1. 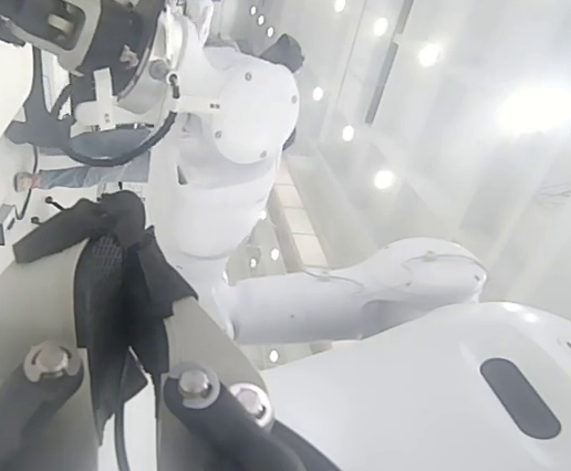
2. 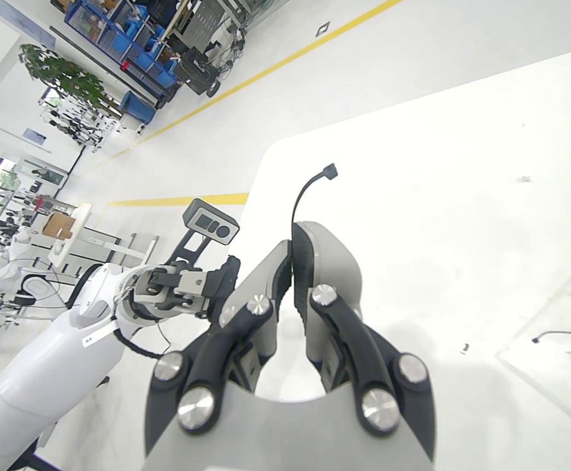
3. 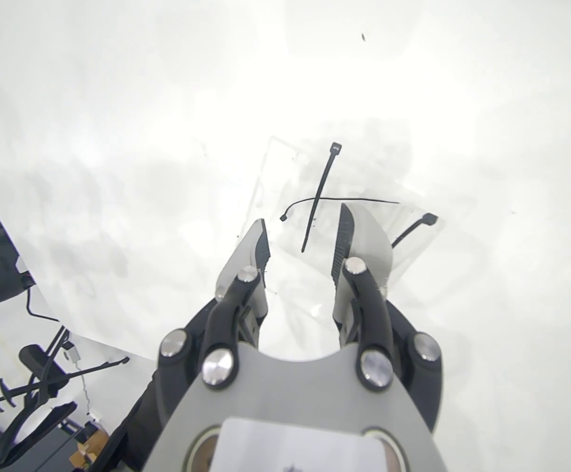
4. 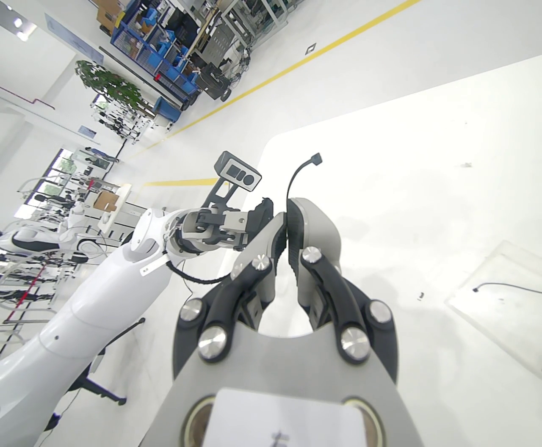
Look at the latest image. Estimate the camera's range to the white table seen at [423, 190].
0.31 m.
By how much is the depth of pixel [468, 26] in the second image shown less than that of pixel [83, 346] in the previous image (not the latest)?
1.46 m.
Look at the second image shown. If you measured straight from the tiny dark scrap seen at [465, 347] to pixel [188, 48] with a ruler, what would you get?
4.44 m.
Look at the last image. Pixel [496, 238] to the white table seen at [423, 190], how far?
0.11 m.
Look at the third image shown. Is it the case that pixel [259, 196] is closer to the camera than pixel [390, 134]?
No.
